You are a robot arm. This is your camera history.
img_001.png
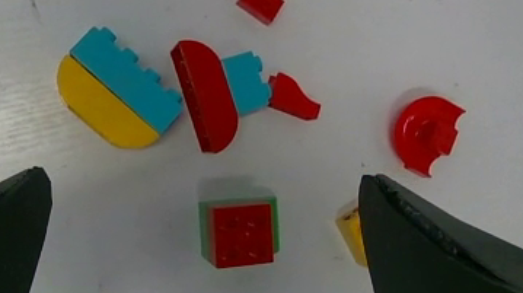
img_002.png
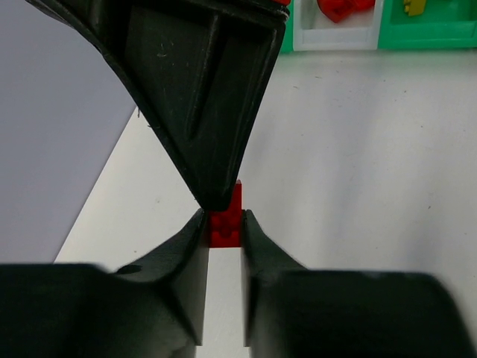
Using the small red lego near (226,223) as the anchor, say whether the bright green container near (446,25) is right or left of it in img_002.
right
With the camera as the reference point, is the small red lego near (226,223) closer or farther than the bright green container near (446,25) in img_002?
closer
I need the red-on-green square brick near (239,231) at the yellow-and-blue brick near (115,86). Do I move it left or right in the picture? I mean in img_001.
left
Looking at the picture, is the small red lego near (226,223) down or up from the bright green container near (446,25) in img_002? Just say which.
down
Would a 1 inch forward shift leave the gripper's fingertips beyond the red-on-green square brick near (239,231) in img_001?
nope
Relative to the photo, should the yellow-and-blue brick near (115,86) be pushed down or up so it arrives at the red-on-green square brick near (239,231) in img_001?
down
